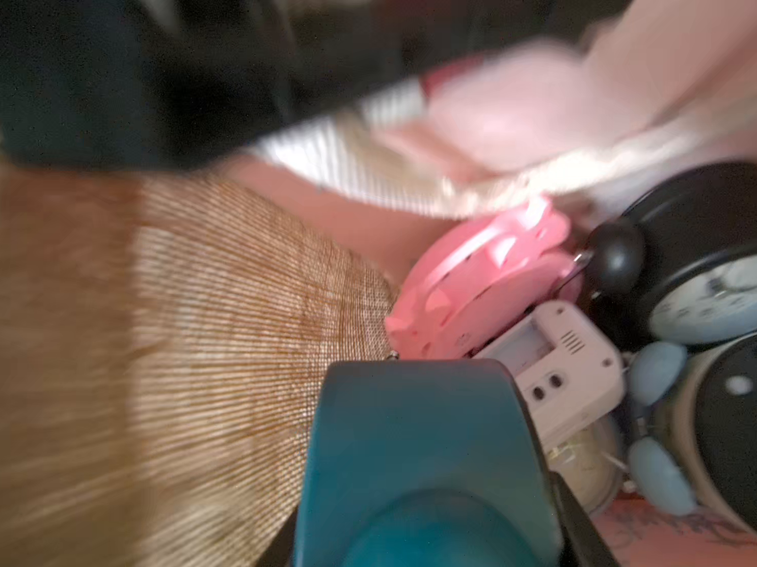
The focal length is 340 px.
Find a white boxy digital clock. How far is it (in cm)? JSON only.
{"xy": [559, 365], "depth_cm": 16.6}
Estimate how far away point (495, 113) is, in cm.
9.7
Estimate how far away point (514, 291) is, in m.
0.17
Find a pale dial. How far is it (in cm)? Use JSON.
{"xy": [742, 299], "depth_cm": 15.3}
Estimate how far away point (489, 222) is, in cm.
14.0
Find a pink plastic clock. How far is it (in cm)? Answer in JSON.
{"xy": [485, 281], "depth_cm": 15.2}
